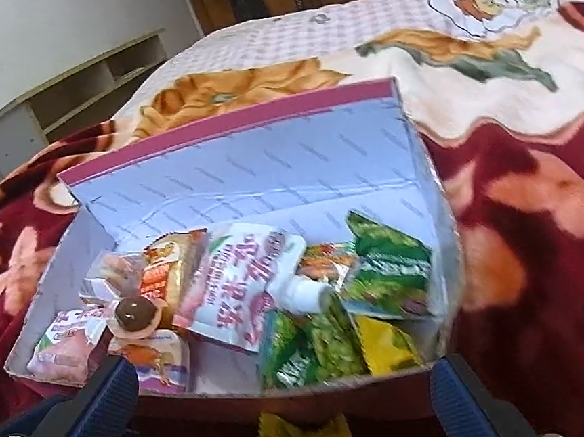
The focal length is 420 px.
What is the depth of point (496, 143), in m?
0.262
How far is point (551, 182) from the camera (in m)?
0.217
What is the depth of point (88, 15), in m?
1.956
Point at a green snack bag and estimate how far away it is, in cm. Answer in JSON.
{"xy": [388, 283], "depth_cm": 18.8}
